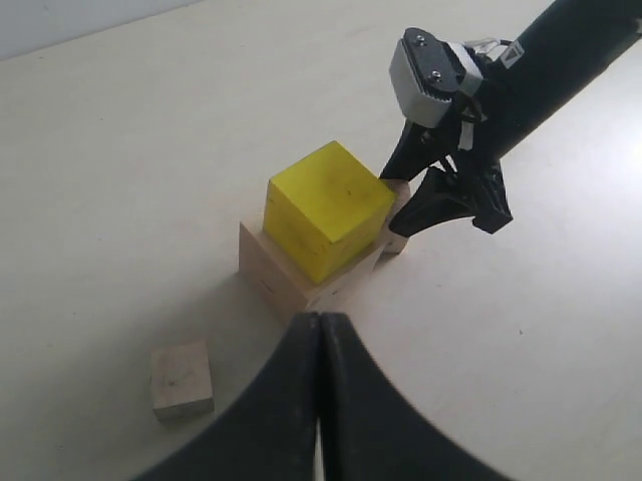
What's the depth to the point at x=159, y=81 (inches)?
About 21.2 in.
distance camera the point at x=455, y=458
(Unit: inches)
About 2.5 in.
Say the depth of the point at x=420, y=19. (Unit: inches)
About 26.3 in.
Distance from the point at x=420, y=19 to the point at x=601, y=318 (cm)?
About 43.4 cm.
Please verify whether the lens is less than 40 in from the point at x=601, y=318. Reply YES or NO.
YES.
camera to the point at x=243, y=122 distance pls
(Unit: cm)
About 52.3 cm.
